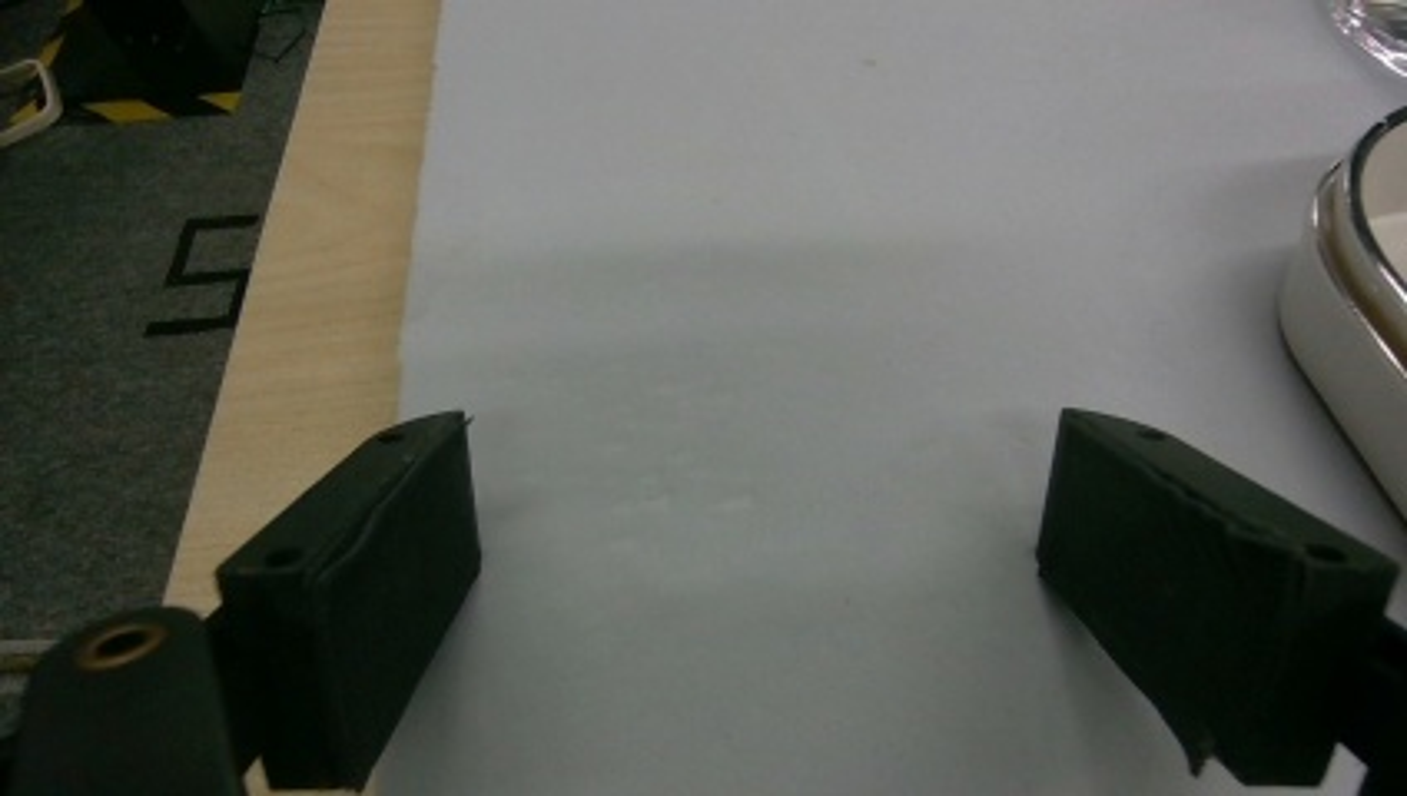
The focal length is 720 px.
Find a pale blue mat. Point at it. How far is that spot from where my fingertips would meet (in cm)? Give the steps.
Where the fingertips would meet: at (764, 446), depth ≈ 11.4 cm
Pale blue mat: at (798, 250), depth ≈ 13.0 cm
Forward = object depth − fingertip depth = 13.0 − 11.4 = 1.6 cm
Right of the fingertips ≈ 0.7 cm
Down from the fingertips ≈ -3.4 cm
Total distance = √(forward² + right² + down²) = √(1.6² + 0.7² + (-3.4)²) = 3.8 cm
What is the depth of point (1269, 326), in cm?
12.1
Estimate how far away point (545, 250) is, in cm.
13.2
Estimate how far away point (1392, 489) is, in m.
0.101
